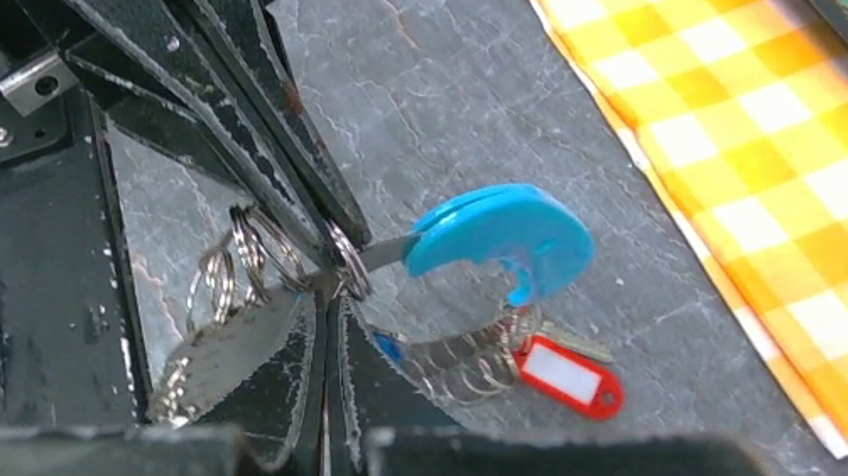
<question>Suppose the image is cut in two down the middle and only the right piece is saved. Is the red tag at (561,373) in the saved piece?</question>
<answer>Yes</answer>
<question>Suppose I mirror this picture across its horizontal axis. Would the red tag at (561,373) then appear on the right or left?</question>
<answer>Right</answer>
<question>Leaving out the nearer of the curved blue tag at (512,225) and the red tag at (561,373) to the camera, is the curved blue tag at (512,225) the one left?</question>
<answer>No</answer>
